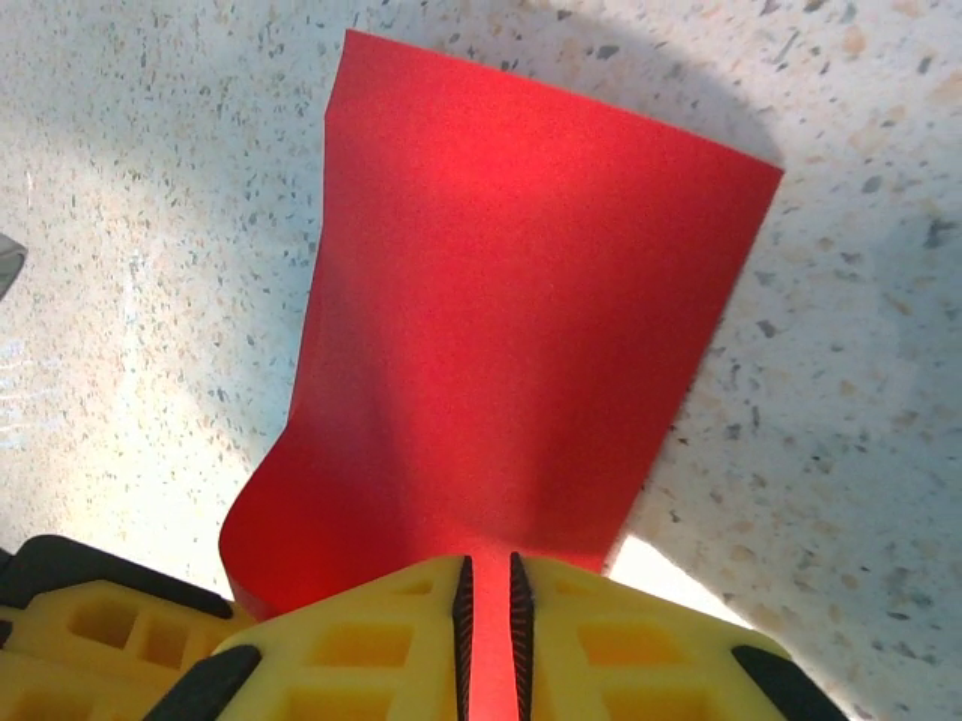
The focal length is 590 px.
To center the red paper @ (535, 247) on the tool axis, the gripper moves 0.008 m right and 0.045 m up.
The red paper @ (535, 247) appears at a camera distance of 0.106 m.
